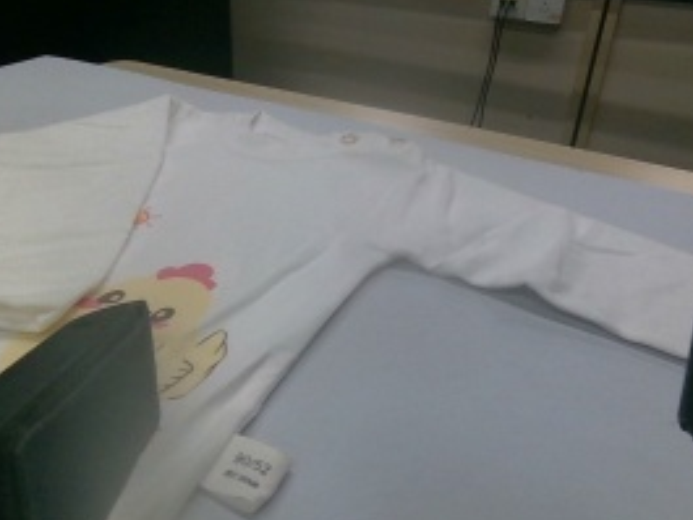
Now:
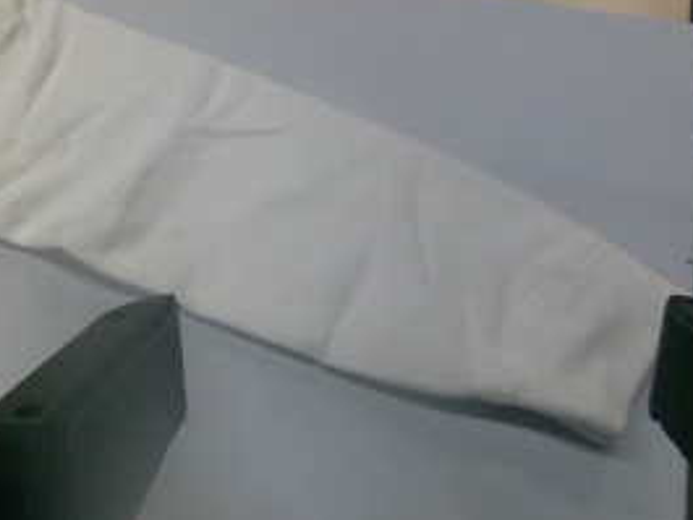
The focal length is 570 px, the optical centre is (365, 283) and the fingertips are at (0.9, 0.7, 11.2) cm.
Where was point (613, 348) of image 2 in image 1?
out of view
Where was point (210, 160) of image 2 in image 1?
[592, 261]
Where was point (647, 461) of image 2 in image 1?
out of view
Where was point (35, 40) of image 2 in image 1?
[437, 183]
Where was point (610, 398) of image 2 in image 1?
out of view
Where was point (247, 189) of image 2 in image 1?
[628, 279]
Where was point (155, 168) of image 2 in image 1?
[564, 256]
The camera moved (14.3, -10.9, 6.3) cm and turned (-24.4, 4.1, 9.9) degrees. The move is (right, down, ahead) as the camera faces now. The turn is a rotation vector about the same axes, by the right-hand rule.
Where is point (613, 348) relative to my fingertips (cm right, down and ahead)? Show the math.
Match in image 1: out of view, so can't triangulate
Estimated depth ≈ 16.4 cm
Right of the camera = (x - centre x) · depth / focal length = (613 - 365) · 16.4 / 570 = 7.1 cm
Down from the camera = (y - centre y) · depth / focal length = (348 - 283) · 16.4 / 570 = 1.9 cm
From the fingertips = (right, down, depth) - fingertips = (7.1, 1.9, 16.4) - (0.9, 0.7, 11.2) = (6.2, 1.2, 5.2) cm
Between the fingers? no
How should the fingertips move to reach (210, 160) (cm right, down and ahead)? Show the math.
Match in image 1: (592, 261)
Lens distortion: small
Without the rotation = (592, 261) rotated by (24.4, -4.1, -9.9) degrees = (542, -39)
Parallax in x = 542 - 210 = 332 px
Pixels from centre = 542 - 365 = 177 px
Depth = (focal length · move right - pixels from centre · move ahead) / parallax = (570 · 14.3 - 177 · 6.3) / 332 = (8151 - 1115.1) / 332 = 7035.9 / 332 = 21.2 cm
Right of the camera = (x - centre x) · depth / focal length = (210 - 365) · 21.2 / 570 = -5.8 cm
Down from the camera = (y - centre y) · depth / focal length = (160 - 283) · 21.2 / 570 = -4.6 cm
From the fingertips = (right, down, depth) - fingertips = (-5.8, -4.6, 21.2) - (0.9, 0.7, 11.2) = (-6.7, -5.3, 10.0) cm
Between the fingers? no
